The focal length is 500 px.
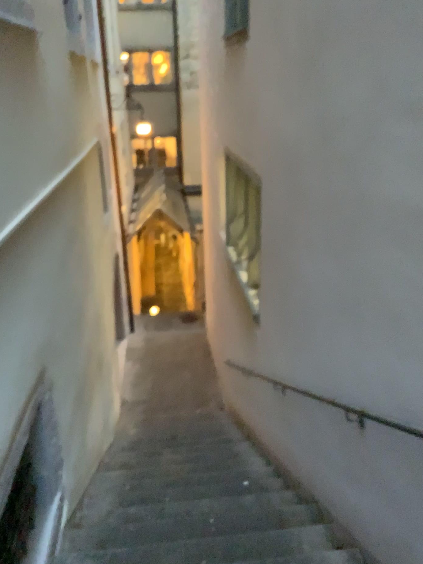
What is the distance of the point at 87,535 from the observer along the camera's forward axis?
3.10m

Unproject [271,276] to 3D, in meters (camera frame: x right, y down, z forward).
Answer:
(0.48, -0.05, 3.98)

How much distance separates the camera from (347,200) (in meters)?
2.41

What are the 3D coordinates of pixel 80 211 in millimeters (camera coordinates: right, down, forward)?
(-1121, -600, 4252)

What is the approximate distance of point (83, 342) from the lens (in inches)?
161

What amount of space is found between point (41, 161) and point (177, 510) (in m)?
2.47

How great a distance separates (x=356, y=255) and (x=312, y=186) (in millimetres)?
723

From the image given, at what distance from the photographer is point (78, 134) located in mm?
4316

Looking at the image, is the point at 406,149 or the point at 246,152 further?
the point at 246,152

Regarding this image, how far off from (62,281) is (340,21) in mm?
2228

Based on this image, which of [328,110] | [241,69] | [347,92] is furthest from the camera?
[241,69]

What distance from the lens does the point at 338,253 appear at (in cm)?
259

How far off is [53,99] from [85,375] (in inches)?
84.3

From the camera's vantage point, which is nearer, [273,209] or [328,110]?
[328,110]

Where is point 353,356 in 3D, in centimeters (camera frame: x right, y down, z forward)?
(70, 37, 247)

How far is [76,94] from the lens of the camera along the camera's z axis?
434 cm

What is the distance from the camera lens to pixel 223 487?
12.7 ft

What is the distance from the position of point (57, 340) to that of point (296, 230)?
1.70 meters

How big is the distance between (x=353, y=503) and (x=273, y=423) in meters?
1.76

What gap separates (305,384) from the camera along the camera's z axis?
11.0 ft

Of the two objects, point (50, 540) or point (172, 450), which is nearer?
point (50, 540)

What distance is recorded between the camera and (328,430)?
2.94 meters

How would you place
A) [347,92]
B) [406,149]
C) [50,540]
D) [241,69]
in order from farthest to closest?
[241,69]
[50,540]
[347,92]
[406,149]
